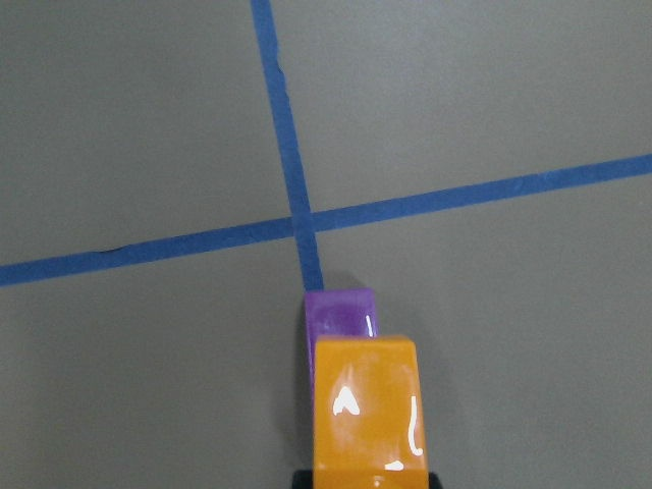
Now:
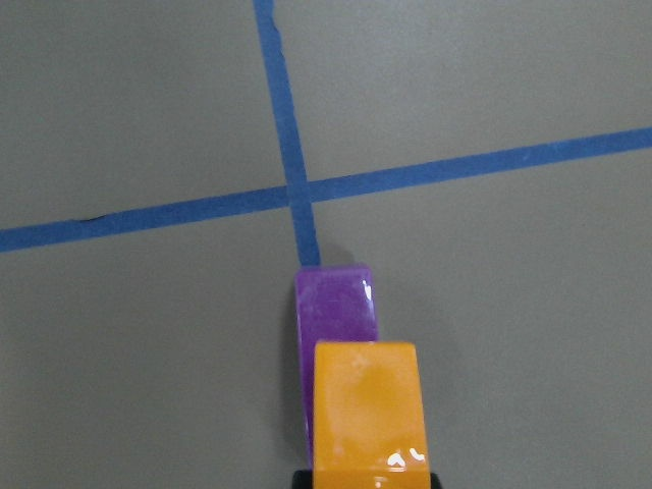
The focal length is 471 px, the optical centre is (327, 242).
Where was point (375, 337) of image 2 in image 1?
hidden
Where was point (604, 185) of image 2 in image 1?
[593, 213]
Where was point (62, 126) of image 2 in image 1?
[83, 164]
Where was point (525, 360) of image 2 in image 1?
[520, 379]
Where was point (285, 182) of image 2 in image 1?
[290, 214]
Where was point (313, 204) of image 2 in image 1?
[316, 233]
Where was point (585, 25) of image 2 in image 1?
[571, 62]
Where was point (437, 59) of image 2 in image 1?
[432, 96]
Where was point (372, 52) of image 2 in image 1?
[370, 91]
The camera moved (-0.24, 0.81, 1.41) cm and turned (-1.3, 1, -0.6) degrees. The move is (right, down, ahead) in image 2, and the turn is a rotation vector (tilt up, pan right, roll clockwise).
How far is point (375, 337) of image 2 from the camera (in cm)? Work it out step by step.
In image 1: hidden, so can't triangulate
Depth ≈ 19.2 cm
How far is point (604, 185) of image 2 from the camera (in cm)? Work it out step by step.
In image 1: (593, 213)
Lens distortion: small
With the camera's turn undone = (593, 213) rotated by (1.3, -1, 0.6) degrees = (583, 205)
Disparity in x = 583 - 604 = -21 px
Pixels from centre = 583 - 327 = 256 px
Depth = (focal length · move right - pixels from centre · move ahead) / disparity = (471 · (-0.24) - 256 · 1.41) / (-21) = (-113.04 - 360.96) / (-21) = -474 / (-21) = 22.6 cm
